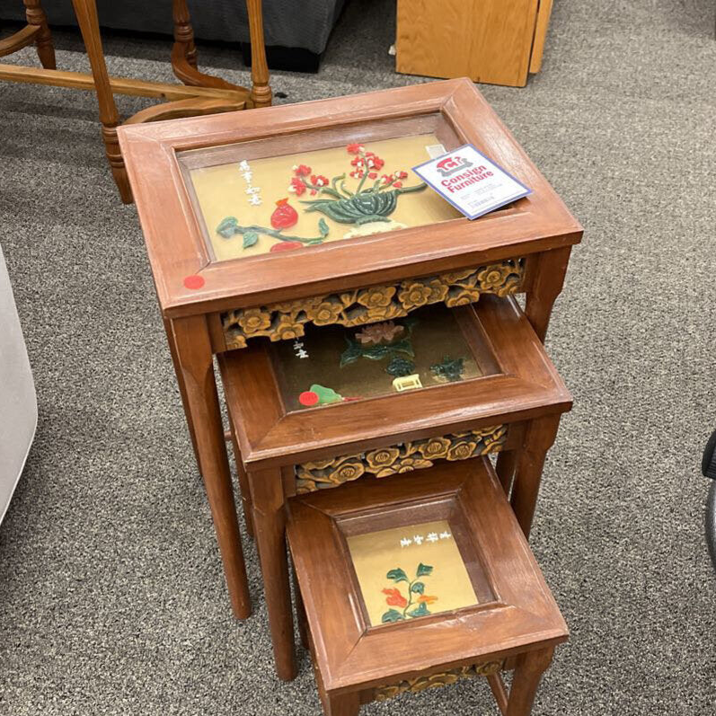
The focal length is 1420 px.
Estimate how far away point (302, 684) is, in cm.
199.5
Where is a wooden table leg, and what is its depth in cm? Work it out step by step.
Position in the image: (211, 451)
Endpoints: (186, 318), (244, 616)
Span in the image = √((244 - 186)² + (616 - 318)²) = 304 px
Real span ≈ 38.3 cm
Depth = focal length × real span / span in the image = 1420 × 38.3 / 304 = 178.9 cm
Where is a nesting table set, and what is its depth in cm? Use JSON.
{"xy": [367, 389], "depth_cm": 171.3}
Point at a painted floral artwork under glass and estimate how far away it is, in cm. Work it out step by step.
Position in the image: (317, 197)
Endpoints: (201, 212), (427, 186)
Span in the image = √((427 - 201)² + (212 - 186)²) = 227 px
Real span ≈ 28.0 cm
Depth = focal length × real span / span in the image = 1420 × 28.0 / 227 = 175.2 cm
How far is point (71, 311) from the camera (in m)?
2.580
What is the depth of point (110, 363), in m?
2.470
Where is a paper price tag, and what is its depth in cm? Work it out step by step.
Position in the image: (472, 181)
Endpoints: (414, 166), (529, 194)
Span in the image = √((529 - 414)² + (194 - 166)²) = 118 px
Real span ≈ 14.4 cm
Depth = focal length × real span / span in the image = 1420 × 14.4 / 118 = 173.3 cm
